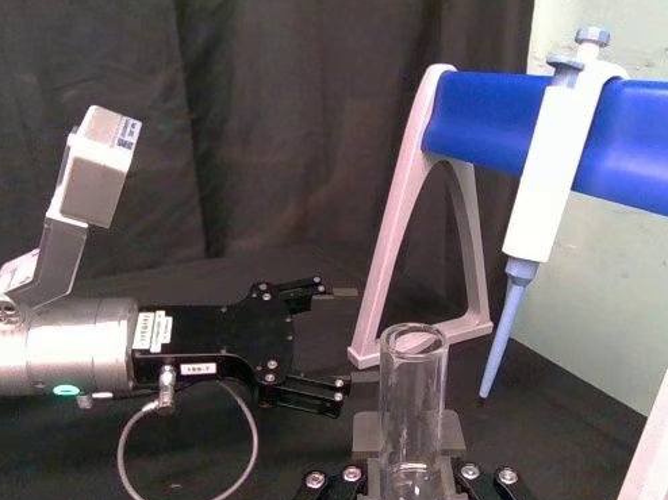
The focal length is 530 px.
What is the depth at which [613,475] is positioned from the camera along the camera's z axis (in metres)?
0.383

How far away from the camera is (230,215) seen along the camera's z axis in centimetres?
78.8

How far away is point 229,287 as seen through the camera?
0.702 metres

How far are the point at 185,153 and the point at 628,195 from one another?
1.871ft

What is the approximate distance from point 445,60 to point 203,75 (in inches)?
13.66

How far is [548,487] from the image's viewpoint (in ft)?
1.234

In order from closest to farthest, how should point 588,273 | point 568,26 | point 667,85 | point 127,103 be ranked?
point 667,85 < point 127,103 < point 568,26 < point 588,273

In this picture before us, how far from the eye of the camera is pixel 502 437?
0.425 m

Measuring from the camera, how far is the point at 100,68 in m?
0.642

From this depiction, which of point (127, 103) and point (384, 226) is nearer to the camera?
point (384, 226)

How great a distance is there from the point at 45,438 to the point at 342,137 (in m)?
0.546

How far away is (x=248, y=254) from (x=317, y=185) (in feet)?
0.485

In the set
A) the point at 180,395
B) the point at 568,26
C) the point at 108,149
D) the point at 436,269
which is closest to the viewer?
the point at 108,149

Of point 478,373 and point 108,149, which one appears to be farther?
point 478,373

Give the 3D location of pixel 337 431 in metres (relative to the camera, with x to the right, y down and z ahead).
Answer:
(0.003, 0.147, 0.429)

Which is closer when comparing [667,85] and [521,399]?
[667,85]

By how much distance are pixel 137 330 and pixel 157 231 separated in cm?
44.1

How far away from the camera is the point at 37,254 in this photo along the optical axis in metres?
0.282

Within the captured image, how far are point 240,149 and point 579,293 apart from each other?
573 mm

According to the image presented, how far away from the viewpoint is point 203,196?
29.76 inches

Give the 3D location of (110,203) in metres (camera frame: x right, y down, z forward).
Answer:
(-0.101, -0.021, 0.246)

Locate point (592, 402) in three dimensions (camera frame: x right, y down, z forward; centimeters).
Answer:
(23.4, 13.8, 46.5)

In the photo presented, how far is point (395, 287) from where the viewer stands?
69.2cm
